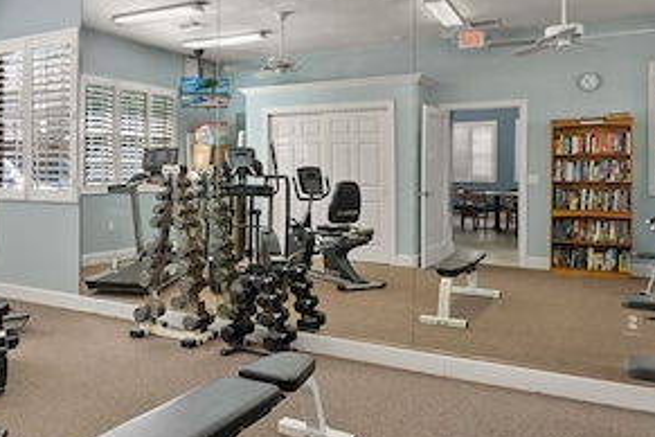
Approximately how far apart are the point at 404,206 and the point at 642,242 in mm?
1409

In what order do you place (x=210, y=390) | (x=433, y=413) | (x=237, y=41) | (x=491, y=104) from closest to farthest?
1. (x=210, y=390)
2. (x=433, y=413)
3. (x=491, y=104)
4. (x=237, y=41)

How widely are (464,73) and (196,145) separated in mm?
2183

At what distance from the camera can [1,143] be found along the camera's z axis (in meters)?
5.73

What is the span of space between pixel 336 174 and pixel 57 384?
2.41m

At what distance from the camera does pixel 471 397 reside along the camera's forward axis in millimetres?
3766

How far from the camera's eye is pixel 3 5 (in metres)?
5.59

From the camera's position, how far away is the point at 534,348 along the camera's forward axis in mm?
4036

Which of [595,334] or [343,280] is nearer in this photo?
[595,334]

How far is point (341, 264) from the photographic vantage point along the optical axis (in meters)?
4.67

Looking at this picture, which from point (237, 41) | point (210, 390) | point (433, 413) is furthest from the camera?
point (237, 41)

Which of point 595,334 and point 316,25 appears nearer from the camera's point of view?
point 595,334

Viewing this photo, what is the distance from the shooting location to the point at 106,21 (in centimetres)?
528

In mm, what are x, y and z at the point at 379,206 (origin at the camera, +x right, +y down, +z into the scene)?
(333, -100, 4533)

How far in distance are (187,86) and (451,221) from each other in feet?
7.86

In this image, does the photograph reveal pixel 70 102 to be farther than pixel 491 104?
Yes

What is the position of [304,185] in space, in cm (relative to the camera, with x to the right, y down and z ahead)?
(-20, -26, 467)

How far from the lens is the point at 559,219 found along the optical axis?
163 inches

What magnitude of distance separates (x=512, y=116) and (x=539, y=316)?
1.27 meters

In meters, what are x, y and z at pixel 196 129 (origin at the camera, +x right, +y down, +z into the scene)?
(-1.12, -0.76, 5.00)

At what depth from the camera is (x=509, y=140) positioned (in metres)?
4.17

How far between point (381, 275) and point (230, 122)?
1687mm

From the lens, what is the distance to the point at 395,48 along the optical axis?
14.2 feet
